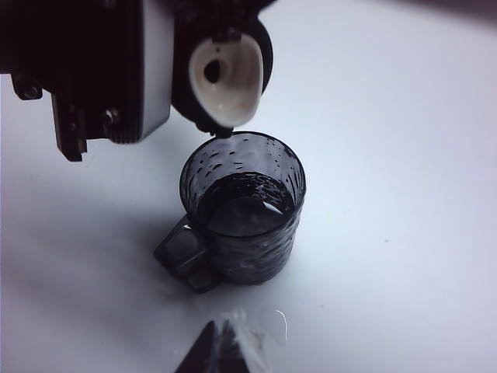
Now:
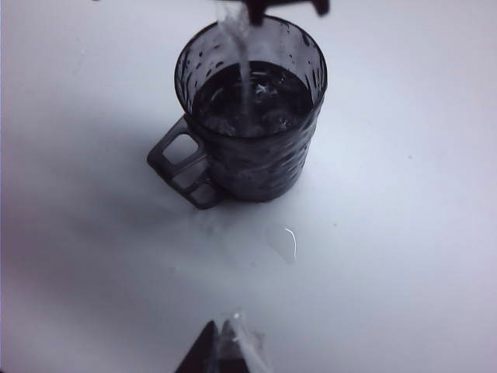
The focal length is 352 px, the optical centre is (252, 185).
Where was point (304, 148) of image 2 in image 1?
[290, 238]
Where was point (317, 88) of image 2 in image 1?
[298, 190]
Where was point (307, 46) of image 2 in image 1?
[289, 156]
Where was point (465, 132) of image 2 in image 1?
[434, 218]
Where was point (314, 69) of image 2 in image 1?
[296, 174]
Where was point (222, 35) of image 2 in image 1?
[220, 145]
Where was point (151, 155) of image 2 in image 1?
[157, 250]
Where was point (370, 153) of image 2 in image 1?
[351, 237]
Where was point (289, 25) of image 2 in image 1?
[274, 140]
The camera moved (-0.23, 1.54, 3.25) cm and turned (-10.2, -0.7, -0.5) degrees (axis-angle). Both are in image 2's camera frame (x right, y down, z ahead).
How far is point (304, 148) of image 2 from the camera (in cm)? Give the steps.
In image 1: (290, 238)
Lens distortion: small
Without the rotation = (290, 238) rotated by (10.2, 0.7, 0.5) degrees = (294, 175)
Parallax in y = 175 - 148 = 27 px
Pixels from centre = 175 - 185 = -10 px
Depth = (focal length * move down - pixels from centre * move ahead) / parallax = (352 * 1.54 - (-10) * 3.25) / 27 = (542.08 - (-32.5)) / 27 = 574.58 / 27 = 21.3 cm
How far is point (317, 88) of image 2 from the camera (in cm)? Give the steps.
In image 1: (298, 190)
Lens distortion: small
Without the rotation = (298, 190) rotated by (10.2, 0.7, 0.5) degrees = (303, 127)
Parallax in y = 127 - 88 = 39 px
Pixels from centre = 127 - 185 = -58 px
Depth = (focal length * move down - pixels from centre * move ahead) / parallax = (352 * 1.54 - (-58) * 3.25) / 39 = (542.08 - (-188.5)) / 39 = 730.58 / 39 = 18.7 cm
